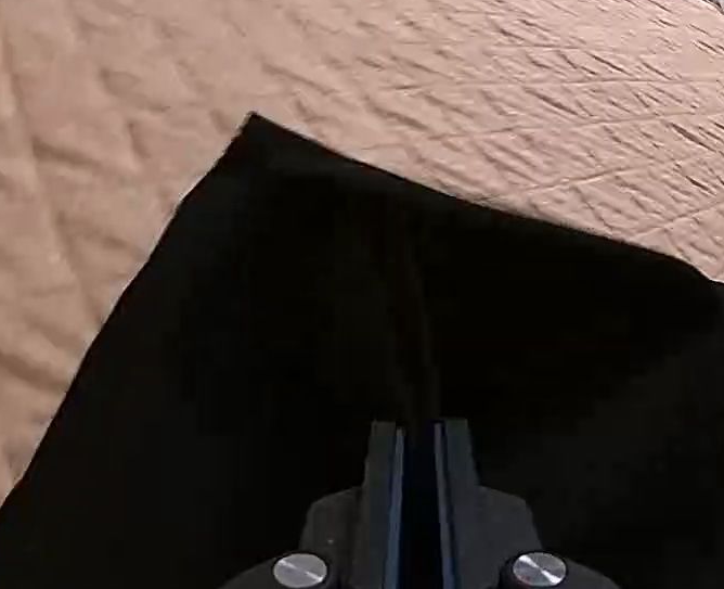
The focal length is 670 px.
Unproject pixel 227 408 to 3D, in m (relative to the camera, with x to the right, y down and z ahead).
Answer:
(-0.028, 0.024, 0.135)

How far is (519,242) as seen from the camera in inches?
7.48

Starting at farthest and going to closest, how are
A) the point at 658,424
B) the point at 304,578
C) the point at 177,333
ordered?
1. the point at 658,424
2. the point at 177,333
3. the point at 304,578

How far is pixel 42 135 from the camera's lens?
17.1 cm

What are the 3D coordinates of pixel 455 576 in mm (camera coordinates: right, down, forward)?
(11, 34, 74)

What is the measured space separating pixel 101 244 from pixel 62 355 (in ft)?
0.108

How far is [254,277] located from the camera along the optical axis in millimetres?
159

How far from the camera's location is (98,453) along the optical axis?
121 mm

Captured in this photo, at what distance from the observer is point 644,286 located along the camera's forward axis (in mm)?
196

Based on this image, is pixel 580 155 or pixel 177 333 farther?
pixel 580 155

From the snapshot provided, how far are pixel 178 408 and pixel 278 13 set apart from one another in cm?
18.5

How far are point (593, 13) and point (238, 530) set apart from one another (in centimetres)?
41.5

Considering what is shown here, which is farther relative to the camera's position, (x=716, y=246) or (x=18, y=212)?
(x=716, y=246)

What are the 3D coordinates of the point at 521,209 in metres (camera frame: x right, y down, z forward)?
(0.055, -0.029, 0.223)

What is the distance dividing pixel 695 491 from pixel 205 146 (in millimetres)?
169

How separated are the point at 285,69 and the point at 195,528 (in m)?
0.168

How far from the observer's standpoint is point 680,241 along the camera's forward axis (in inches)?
9.83

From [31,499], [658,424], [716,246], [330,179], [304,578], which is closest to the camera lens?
[304,578]

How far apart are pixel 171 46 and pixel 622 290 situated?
0.567 ft

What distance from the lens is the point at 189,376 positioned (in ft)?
0.451

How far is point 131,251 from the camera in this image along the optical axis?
158 millimetres

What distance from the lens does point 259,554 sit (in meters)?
0.117

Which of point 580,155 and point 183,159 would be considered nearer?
point 183,159
